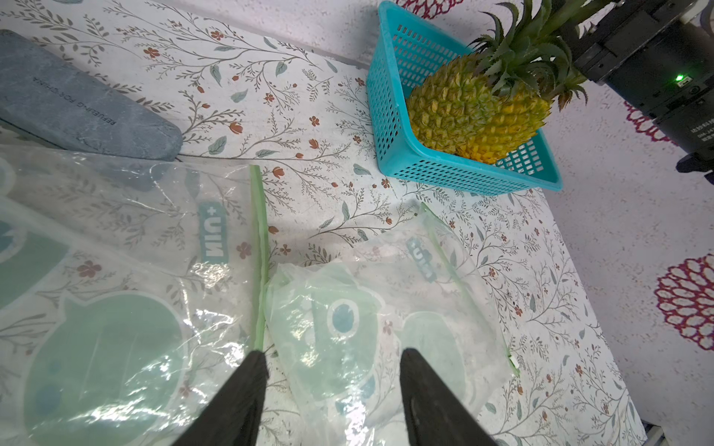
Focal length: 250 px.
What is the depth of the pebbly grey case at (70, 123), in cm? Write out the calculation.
Actual size ≈ 7.4 cm
Edge pixels: (56, 148), (97, 79)
Size in pixels = √((97 - 56)² + (148 - 79)²) = 80 px
Distance = focal length × actual size / size in pixels = 250 × 7.4 / 80 = 23.1 cm
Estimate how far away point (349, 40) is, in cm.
46.1
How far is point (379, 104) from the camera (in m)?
0.39
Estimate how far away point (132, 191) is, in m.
0.24
